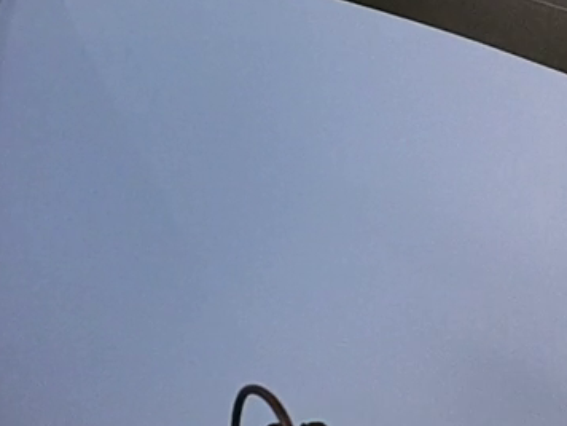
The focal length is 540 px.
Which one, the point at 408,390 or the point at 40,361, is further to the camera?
the point at 40,361

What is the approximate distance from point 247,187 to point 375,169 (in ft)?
0.474

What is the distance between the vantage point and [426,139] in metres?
0.512

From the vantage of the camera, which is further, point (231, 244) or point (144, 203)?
point (144, 203)

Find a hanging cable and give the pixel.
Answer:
[238,420]

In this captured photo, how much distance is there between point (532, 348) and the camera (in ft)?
1.491

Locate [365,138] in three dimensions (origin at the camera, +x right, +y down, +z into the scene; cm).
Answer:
(8.3, -7.5, 53.9)

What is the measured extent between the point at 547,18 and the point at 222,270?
2365 millimetres

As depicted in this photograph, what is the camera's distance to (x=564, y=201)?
0.449 m

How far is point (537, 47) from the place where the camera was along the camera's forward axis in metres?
2.323

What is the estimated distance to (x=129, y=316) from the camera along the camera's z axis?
650 millimetres

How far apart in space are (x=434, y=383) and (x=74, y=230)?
499 mm

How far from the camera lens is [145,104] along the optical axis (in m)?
0.669

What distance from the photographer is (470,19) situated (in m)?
2.445

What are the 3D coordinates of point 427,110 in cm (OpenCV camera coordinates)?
(14.2, -9.9, 51.3)

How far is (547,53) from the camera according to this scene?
7.572 feet

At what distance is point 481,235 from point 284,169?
0.714 ft

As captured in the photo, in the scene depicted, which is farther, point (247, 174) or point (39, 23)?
point (39, 23)
